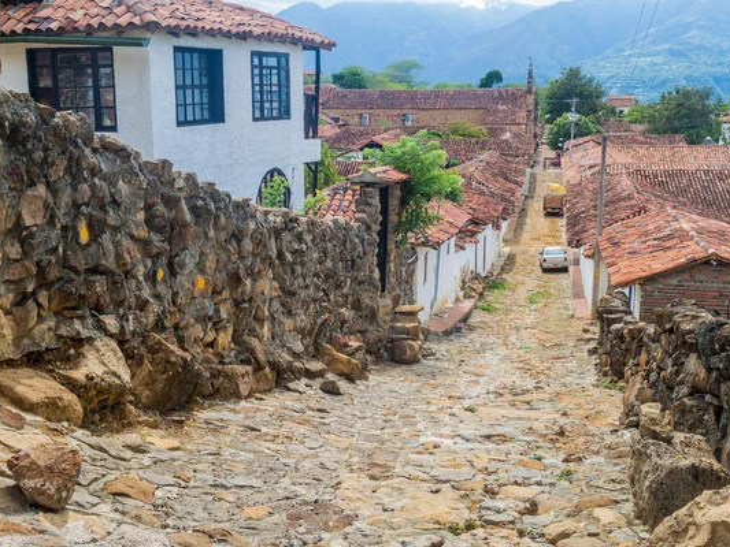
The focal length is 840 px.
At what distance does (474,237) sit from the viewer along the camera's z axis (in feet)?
95.3

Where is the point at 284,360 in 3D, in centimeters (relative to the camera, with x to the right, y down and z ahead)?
(-90, 97, 941)

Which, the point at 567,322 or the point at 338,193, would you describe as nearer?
the point at 338,193

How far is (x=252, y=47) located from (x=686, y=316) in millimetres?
11455

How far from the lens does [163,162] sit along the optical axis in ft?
23.4

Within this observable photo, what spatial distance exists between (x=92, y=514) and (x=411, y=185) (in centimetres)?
1301

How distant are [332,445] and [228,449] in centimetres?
135

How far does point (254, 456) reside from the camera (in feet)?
20.7

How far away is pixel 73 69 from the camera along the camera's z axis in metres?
14.0

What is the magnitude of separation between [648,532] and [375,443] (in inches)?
124

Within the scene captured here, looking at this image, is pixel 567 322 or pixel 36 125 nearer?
pixel 36 125

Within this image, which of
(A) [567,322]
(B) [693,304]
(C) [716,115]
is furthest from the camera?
(C) [716,115]

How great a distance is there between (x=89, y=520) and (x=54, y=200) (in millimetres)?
2439

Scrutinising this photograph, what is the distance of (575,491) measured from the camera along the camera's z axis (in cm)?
638

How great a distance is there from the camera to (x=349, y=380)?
11.2 m

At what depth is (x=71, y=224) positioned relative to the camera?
5.89 meters

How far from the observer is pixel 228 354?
8330 mm

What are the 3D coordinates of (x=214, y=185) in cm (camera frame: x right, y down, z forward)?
(-145, -85, 810)

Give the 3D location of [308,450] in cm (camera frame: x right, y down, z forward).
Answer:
(-47, 148, 701)

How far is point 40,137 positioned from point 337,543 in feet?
10.6

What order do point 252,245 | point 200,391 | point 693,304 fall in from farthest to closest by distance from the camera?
point 693,304 > point 252,245 > point 200,391

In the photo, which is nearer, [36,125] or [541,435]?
[36,125]

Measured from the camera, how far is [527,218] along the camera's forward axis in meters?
49.7
